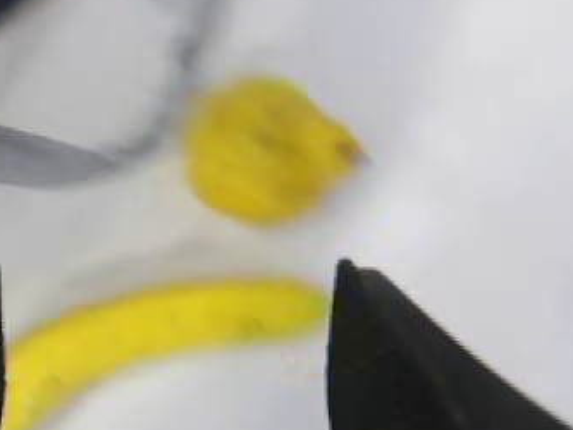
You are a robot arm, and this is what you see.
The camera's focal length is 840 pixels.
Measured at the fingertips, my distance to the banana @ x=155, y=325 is 10.5 inches.
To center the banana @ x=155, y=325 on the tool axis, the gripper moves 0.1 inches left and 6.2 inches down.
